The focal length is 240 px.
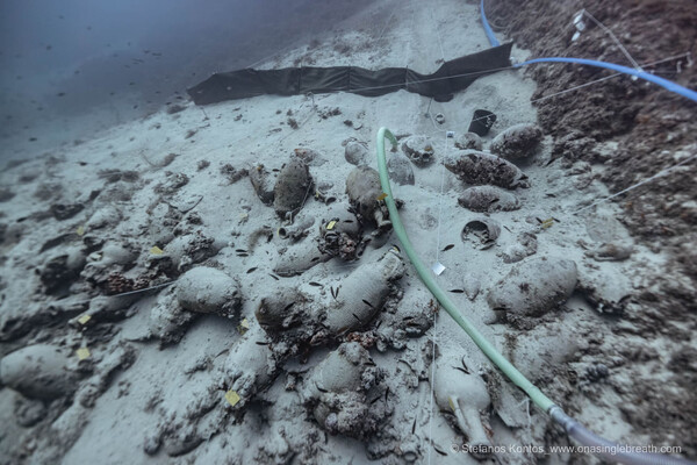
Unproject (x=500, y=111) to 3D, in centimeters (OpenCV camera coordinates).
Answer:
(449, -360, 715)

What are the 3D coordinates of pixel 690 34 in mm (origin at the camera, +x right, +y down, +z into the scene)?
(5623, -3255, 3969)

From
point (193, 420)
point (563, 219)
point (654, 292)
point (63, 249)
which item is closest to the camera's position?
point (654, 292)

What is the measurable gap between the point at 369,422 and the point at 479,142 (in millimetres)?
6444

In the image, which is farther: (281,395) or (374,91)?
(374,91)

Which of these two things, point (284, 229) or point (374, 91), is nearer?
point (284, 229)

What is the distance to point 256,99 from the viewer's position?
39.7ft

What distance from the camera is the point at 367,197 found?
4.71 meters

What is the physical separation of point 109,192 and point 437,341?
10.1m

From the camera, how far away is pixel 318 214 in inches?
214

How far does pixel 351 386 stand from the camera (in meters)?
2.89

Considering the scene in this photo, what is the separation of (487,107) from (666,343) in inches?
284

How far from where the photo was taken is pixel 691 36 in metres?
3.94

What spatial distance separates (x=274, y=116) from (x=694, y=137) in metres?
11.2

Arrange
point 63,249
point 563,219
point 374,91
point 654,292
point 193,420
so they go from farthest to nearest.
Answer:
1. point 374,91
2. point 63,249
3. point 563,219
4. point 193,420
5. point 654,292

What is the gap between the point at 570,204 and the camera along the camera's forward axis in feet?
14.1

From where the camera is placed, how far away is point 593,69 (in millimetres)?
5250

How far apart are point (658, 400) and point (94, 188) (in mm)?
13361

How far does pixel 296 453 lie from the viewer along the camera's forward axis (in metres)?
2.95

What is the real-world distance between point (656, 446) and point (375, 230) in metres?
3.91

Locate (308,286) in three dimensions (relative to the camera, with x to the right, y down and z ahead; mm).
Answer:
(-698, 941, 4207)

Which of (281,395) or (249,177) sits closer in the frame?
(281,395)

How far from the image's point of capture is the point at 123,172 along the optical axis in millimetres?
8688
